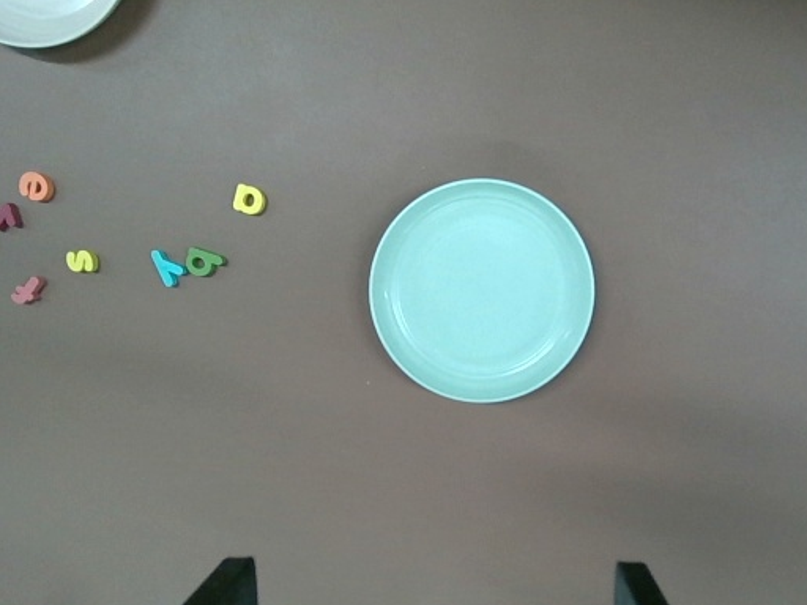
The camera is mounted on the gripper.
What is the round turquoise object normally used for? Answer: Serving food
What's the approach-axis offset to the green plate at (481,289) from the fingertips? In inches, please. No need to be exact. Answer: Approx. 16 inches
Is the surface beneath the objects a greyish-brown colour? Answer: Yes, the surface is greyish-brown.
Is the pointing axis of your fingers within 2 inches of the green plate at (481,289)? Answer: Nope
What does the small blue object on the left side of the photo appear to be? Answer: It appears to be a small toy letter.
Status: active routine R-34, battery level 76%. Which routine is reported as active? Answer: The active routine is R-34.
